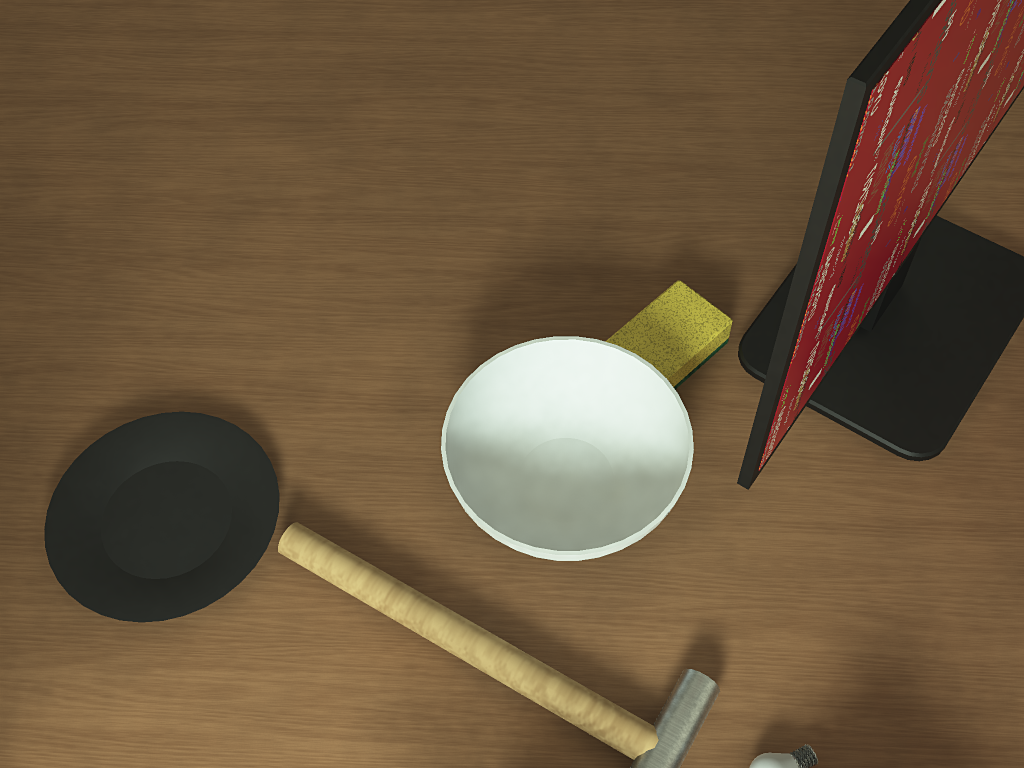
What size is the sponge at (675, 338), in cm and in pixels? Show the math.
Actual size ≈ 6.1 cm
Opposite edges: (647, 306), (700, 366)
Size in the image = √((700 - 647)² + (366 - 306)²) = 80 px
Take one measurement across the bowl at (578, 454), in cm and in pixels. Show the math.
Actual size ≈ 17.1 cm
Opposite edges: (466, 380), (667, 514)
Size in the image = √((667 - 466)² + (514 - 380)²) = 242 px
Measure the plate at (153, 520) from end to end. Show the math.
Actual size ≈ 16.6 cm
Opposite edges: (53, 571), (270, 462)
Size in the image = √((270 - 53)² + (571 - 462)²) = 243 px
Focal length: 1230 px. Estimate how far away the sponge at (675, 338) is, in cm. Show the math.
Depth = focal length · actual size / size in the image = 1230 · 6.1 / 80 = 93.8 cm
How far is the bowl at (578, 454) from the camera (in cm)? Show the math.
Depth = focal length · actual size / size in the image = 1230 · 17.1 / 242 = 86.9 cm
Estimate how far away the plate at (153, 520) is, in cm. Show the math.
Depth = focal length · actual size / size in the image = 1230 · 16.6 / 243 = 84.0 cm
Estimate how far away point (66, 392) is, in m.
0.952
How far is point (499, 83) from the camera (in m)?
1.120
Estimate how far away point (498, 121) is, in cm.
109.5
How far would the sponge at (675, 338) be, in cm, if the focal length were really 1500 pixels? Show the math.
Depth = focal length · actual size / size in the image = 1500 · 6.1 / 80 = 114.4 cm
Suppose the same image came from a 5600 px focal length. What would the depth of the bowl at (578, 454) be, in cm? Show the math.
Depth = focal length · actual size / size in the image = 5600 · 17.1 / 242 = 395.7 cm
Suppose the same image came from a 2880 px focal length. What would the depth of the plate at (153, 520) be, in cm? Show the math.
Depth = focal length · actual size / size in the image = 2880 · 16.6 / 243 = 196.7 cm
